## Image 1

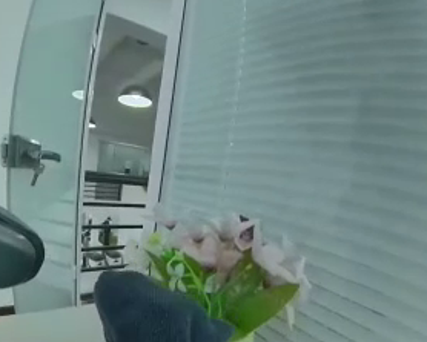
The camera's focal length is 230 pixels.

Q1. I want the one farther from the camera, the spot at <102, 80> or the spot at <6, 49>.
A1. The spot at <102, 80>.

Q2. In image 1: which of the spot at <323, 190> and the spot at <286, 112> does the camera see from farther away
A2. The spot at <286, 112>.

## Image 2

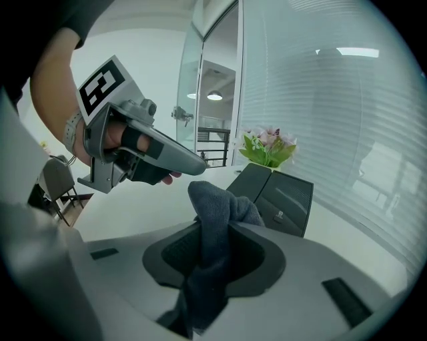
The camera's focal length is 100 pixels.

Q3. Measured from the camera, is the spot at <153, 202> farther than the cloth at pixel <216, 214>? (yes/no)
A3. Yes.

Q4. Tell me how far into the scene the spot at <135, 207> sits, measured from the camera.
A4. About 19.9 cm.

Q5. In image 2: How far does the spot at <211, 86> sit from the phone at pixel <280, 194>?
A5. About 367.7 cm.

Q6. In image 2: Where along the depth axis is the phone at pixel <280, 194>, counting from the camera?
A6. About 12.9 cm.

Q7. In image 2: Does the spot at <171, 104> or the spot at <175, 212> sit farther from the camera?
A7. The spot at <171, 104>.

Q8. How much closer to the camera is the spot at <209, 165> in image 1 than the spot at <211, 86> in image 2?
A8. 219.8 cm.

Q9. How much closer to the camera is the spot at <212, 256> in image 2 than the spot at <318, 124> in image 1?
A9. 23.6 cm.

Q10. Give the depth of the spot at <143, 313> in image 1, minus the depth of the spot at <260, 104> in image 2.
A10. -31.5 cm.

